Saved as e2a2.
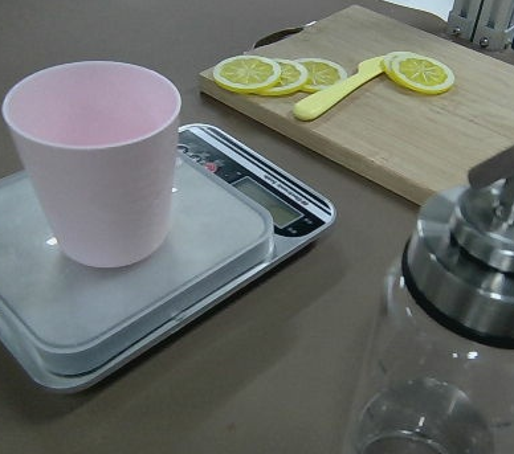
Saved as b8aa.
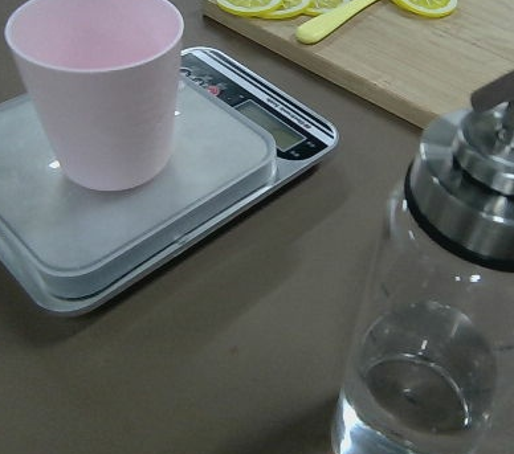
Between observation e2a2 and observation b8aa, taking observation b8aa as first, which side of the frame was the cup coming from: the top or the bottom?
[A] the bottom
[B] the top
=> [B]
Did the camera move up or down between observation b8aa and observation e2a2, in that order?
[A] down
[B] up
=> [B]
